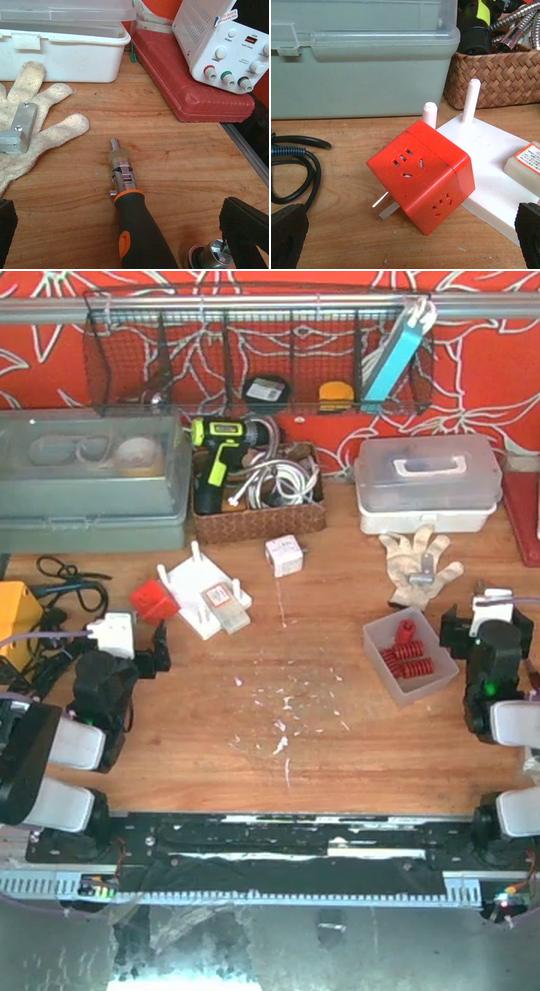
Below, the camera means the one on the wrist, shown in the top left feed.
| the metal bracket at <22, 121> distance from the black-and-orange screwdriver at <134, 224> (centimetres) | 16 |
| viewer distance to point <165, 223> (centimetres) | 20 |
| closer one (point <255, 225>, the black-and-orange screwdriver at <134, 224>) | point <255, 225> |
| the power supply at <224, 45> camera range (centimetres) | 27 |
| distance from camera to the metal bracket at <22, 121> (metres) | 0.23 |
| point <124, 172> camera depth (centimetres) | 20 |
